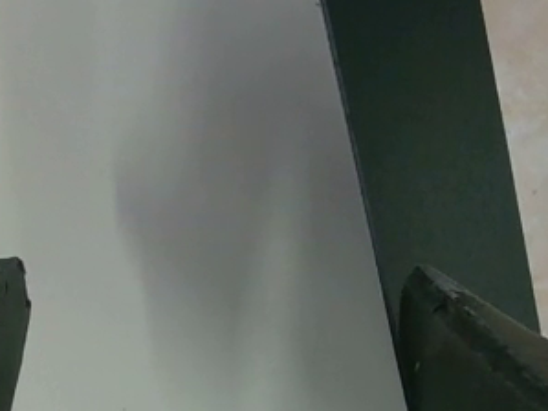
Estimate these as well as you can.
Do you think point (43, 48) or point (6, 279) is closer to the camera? point (6, 279)
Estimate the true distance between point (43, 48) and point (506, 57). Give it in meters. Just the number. 0.198
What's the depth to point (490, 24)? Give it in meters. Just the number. 0.311
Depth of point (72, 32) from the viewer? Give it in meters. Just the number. 0.168
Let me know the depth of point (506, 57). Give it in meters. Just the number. 0.314
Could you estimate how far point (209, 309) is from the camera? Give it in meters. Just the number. 0.166
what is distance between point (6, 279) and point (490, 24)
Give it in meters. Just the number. 0.233
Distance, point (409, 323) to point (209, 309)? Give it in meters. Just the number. 0.045
